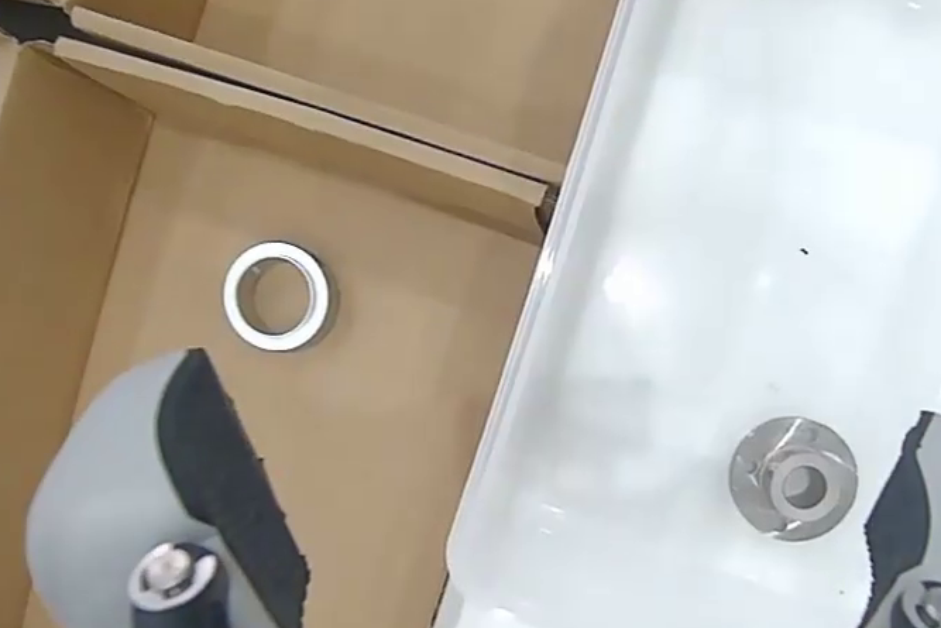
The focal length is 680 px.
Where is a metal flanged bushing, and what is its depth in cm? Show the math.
Pixel: (243, 278)
Opposite edges: (223, 296), (333, 296)
Apparent size = 333 - 223 = 110 px
True size: about 5.2 cm
Depth = focal length * true size / apparent size = 680 * 5.2 / 110 = 32.1 cm
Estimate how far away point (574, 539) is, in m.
0.315
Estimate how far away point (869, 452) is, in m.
0.307
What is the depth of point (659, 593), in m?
0.315
